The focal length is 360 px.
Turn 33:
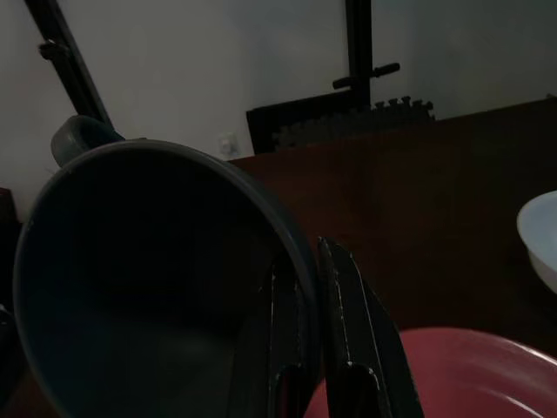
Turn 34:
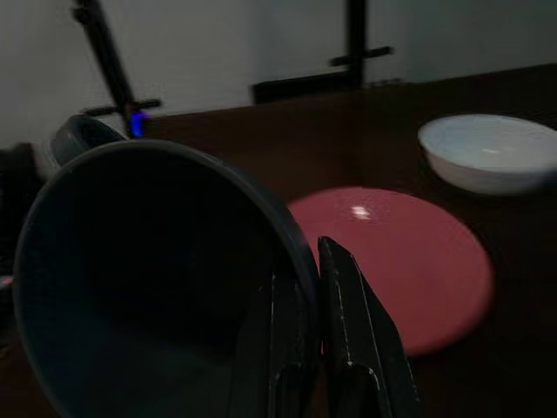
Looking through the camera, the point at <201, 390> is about 12.9 cm away.
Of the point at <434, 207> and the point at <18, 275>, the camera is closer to the point at <18, 275>.
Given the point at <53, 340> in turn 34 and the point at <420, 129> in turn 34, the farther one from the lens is the point at <420, 129> in turn 34.
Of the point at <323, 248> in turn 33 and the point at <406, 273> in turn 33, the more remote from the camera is the point at <406, 273> in turn 33.
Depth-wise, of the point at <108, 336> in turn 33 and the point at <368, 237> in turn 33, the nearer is the point at <108, 336> in turn 33.
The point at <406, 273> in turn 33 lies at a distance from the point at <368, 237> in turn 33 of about 6.0 cm.
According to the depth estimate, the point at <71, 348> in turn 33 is 11.5 cm from the camera.
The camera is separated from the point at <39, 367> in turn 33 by 10.5 cm.
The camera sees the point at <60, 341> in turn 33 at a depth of 11.3 cm.
